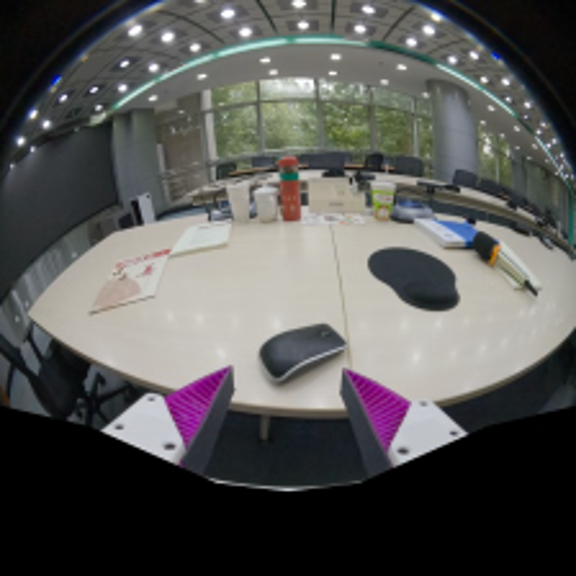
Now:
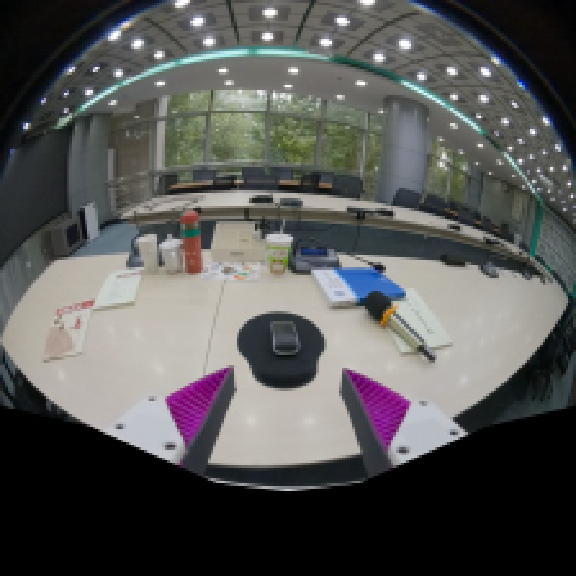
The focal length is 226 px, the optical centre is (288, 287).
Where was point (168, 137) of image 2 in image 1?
[216, 132]
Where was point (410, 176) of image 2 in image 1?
[464, 158]
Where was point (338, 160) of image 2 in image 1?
[390, 147]
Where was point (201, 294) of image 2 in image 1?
[309, 235]
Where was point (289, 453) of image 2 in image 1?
[464, 377]
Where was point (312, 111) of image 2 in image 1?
[359, 98]
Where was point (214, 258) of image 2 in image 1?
[311, 210]
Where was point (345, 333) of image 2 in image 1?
[466, 267]
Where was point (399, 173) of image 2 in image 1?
[454, 155]
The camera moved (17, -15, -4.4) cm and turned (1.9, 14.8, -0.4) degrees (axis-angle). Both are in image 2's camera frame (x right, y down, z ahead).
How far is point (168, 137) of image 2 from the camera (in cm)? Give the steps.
Same point in image 1: (216, 132)
Lens distortion: too large to triangulate
Depth by eye ≈ 392.9 cm
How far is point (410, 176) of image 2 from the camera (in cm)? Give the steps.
Same point in image 1: (464, 158)
Lens distortion: too large to triangulate
Depth by eye ≈ 339.7 cm
